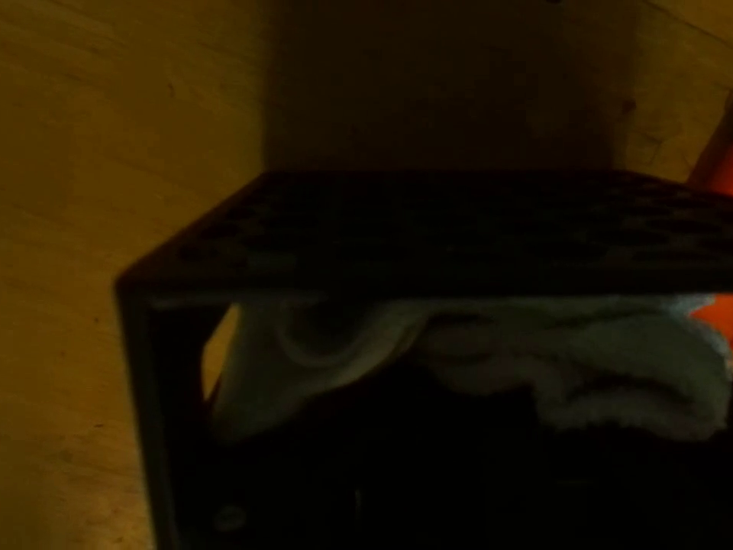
Q: Can you tell how far the surface at (332, 119) is from the camera, in centimeters? Number only.
A: 20
Q: Can you tell how far the surface at (488, 88) is from the camera, in centimeters? Number only.
A: 20
Q: Can you tell how far the surface at (175, 54) is from the camera, in centimeters? Number only.
A: 19
Q: Can you tell how far the surface at (589, 113) is from the camera, in centimeters? Number only.
A: 20
Q: Can you tell how far the surface at (701, 102) is from the camera, in centimeters? Number only.
A: 20
